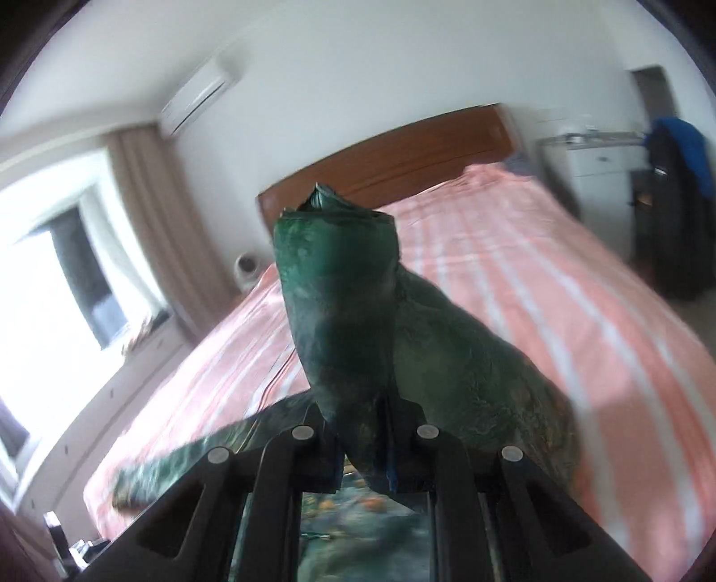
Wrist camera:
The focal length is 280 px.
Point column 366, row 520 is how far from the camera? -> approx. 25.5 cm
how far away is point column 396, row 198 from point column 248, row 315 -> approx. 112.8 cm
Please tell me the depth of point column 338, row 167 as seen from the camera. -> approx. 163.3 cm
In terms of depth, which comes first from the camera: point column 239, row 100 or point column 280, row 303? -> point column 280, row 303
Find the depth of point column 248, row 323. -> approx. 103.8 cm
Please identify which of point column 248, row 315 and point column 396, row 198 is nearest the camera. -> point column 248, row 315
